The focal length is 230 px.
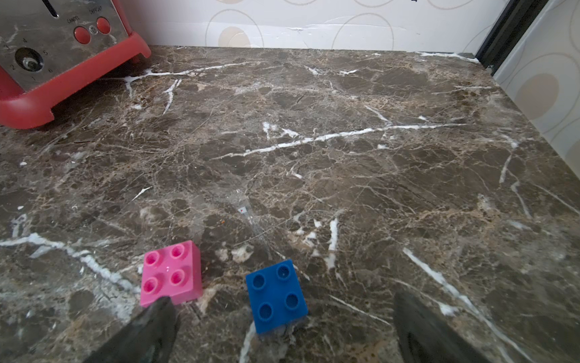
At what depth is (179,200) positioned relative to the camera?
0.648 feet

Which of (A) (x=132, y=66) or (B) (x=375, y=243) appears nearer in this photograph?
(B) (x=375, y=243)

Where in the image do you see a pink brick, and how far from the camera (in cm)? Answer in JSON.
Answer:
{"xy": [172, 273], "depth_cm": 14.1}

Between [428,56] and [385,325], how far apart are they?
0.356m

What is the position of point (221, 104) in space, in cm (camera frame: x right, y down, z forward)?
(-8.5, -8.8, 27.4)

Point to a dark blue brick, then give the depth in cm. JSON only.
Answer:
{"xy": [275, 296], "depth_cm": 13.8}

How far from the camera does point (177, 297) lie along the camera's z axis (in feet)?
0.464

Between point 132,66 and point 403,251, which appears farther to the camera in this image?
point 132,66

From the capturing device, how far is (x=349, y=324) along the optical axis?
0.487 ft

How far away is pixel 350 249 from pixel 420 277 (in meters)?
0.051

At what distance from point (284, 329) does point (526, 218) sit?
0.213 meters

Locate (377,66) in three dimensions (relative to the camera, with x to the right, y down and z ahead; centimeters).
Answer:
(12.5, -15.3, 32.4)

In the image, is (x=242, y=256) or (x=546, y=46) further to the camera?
(x=546, y=46)

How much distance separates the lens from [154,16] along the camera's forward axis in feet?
1.216

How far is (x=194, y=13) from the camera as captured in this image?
14.35 inches

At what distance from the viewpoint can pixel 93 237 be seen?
177 mm

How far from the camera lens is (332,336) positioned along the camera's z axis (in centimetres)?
14.5

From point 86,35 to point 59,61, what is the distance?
41 mm

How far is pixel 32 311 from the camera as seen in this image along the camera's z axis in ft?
0.485
